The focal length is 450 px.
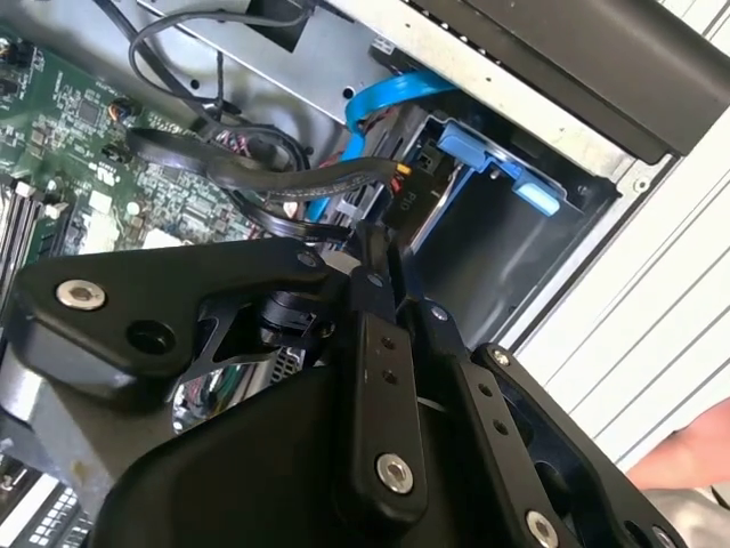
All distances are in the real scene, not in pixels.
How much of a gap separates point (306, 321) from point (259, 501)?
0.174 feet

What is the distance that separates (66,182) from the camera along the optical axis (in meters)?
0.302

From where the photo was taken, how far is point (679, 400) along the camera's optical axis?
1.250 feet

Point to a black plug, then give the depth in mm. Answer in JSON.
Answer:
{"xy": [407, 206], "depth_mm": 165}

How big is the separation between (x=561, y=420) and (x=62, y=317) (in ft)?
0.325

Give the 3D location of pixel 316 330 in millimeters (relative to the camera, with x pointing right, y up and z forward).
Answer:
(-12, -15, 112)

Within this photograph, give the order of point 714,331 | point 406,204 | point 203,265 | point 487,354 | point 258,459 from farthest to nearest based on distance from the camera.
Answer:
point 714,331
point 406,204
point 487,354
point 203,265
point 258,459

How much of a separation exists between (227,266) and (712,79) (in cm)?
14.9

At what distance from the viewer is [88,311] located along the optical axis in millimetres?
69

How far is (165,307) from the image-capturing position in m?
0.077

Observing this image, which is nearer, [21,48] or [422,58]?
[422,58]

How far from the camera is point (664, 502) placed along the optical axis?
0.600m

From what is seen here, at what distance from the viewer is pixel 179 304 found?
0.079 metres

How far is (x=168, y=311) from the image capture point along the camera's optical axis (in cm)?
7.7

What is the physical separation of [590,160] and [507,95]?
0.035 m

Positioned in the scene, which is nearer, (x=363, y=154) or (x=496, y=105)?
(x=496, y=105)

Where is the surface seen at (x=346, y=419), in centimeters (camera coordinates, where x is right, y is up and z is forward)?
(-0.3, -2.5, 7.5)

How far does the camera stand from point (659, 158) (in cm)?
14.1
